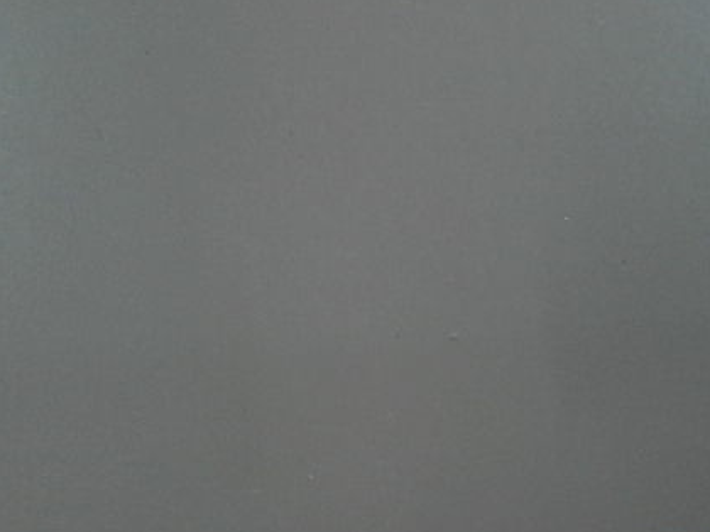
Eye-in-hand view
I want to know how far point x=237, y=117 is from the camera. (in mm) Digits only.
317
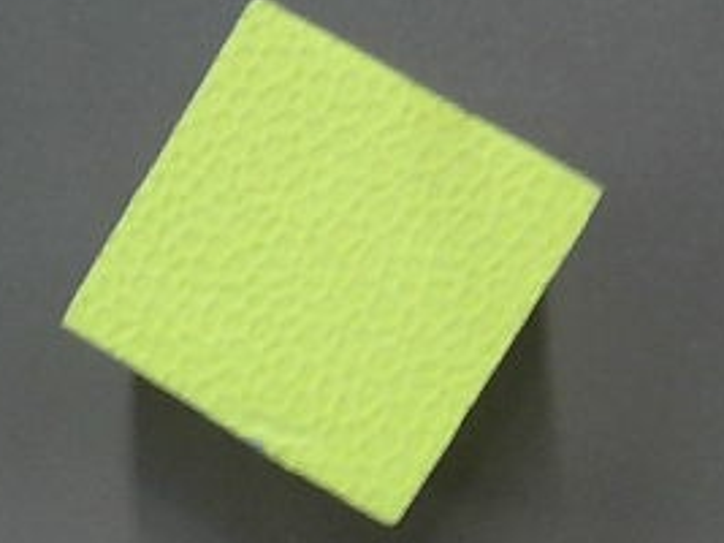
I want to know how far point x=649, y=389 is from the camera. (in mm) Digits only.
241
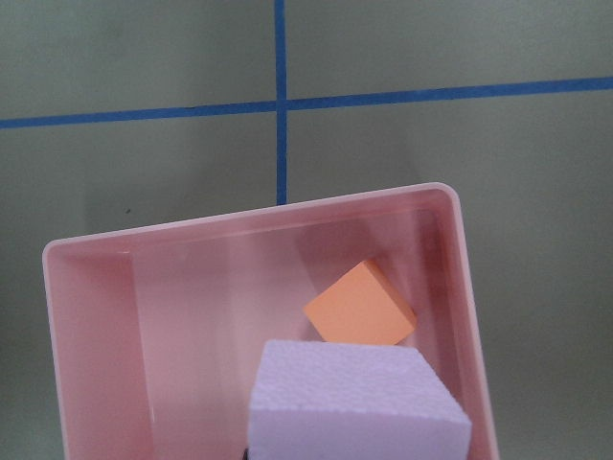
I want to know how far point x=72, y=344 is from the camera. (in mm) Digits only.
373
